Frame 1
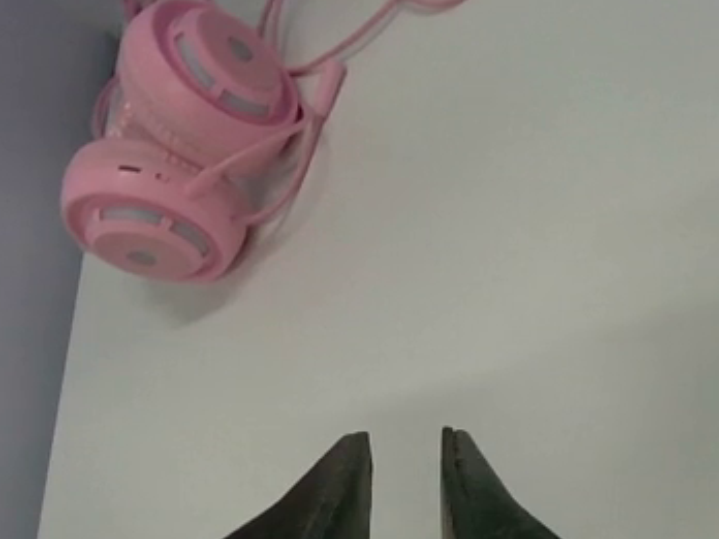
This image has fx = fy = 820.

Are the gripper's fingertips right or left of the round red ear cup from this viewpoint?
Right
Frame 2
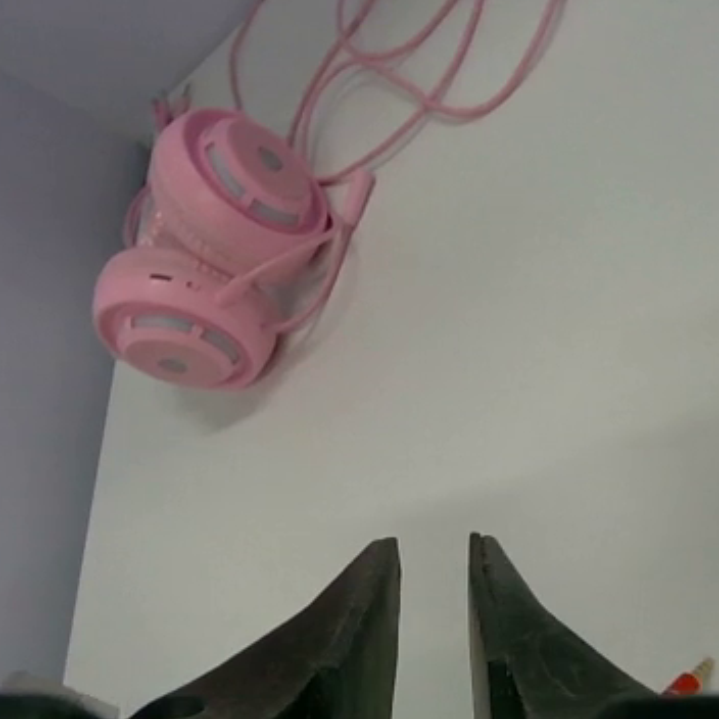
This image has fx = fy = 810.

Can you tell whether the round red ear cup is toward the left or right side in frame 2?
Left
